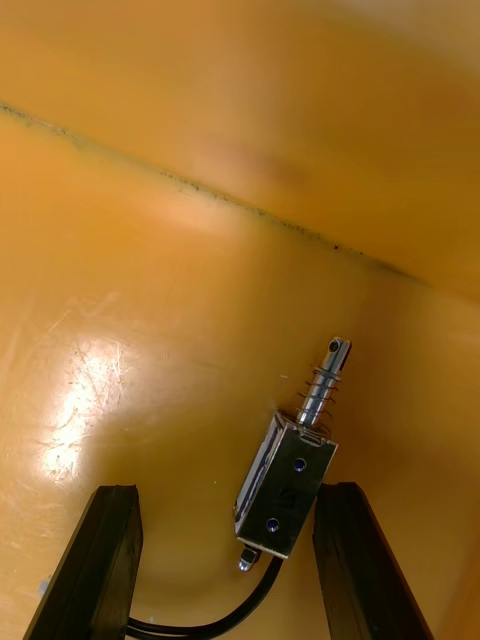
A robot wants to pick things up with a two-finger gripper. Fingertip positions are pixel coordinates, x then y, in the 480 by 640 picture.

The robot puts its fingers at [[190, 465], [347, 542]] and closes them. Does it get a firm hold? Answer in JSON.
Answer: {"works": true}

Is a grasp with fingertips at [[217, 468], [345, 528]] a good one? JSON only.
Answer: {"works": true}

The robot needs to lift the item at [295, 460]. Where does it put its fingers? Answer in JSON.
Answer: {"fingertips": [[207, 463], [359, 528]]}

